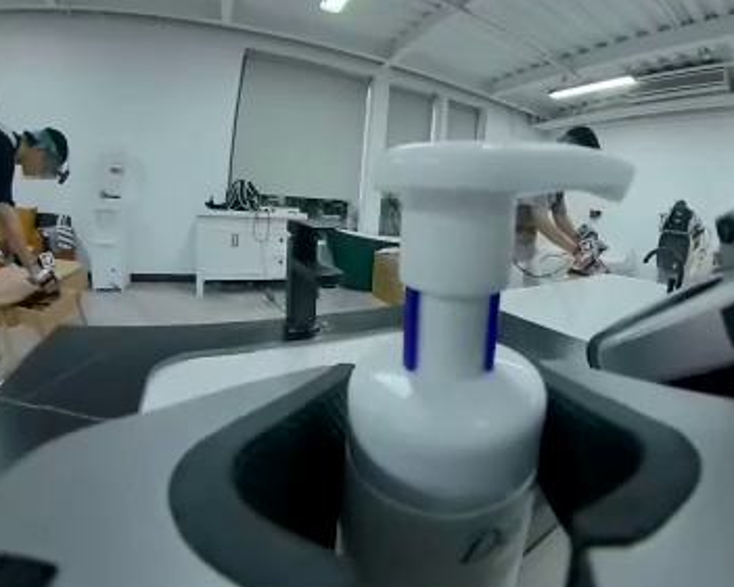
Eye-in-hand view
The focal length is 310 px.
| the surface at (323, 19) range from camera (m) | 2.5 |
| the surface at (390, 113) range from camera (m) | 3.6 |
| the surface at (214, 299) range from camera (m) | 2.8 |
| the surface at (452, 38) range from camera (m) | 2.6 |
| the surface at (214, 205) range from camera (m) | 2.8 |
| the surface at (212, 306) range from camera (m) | 2.7 |
